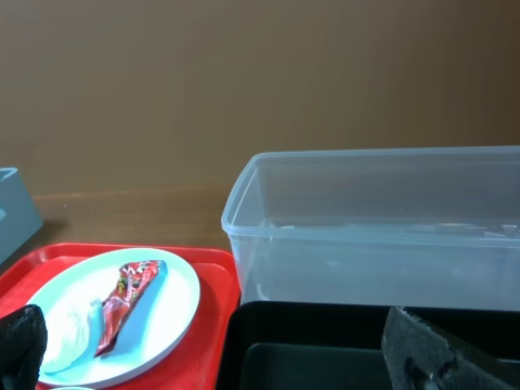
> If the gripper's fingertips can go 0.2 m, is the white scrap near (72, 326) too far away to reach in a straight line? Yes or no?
Yes
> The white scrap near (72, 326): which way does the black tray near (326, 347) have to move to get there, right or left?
Left
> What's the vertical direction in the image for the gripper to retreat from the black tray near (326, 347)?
Up
